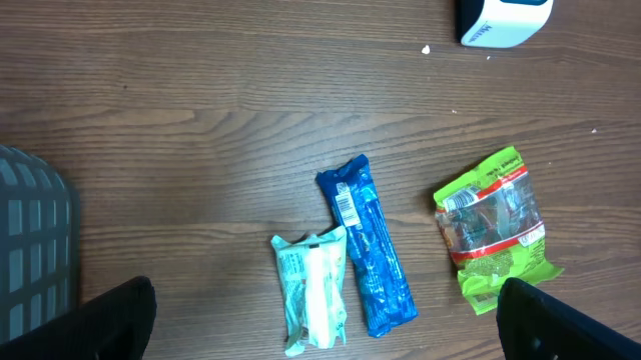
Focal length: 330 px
For this image, determine the depth of the surface at (266, 61). [meters]
=> 0.37 m.
Find the depth of the surface at (411, 276). [meters]
=> 0.39 m.
With the surface at (174, 296) as zero, what's the depth of the surface at (566, 137) in meters?
=> 0.10 m.
Distance from the surface at (266, 61) to the surface at (65, 130) in meters?
=> 0.22 m.
Let me check the distance from the surface at (252, 297) to the surface at (226, 86). [meters]
=> 0.23 m.
Work out how far the surface at (65, 130) is from the camera's viewpoint. [meters]
=> 0.33 m.
dist the surface at (411, 276) to the surface at (566, 137) in meters?
=> 0.29 m.
The surface at (252, 297) is how far from the camera in meters?
=> 0.36 m.
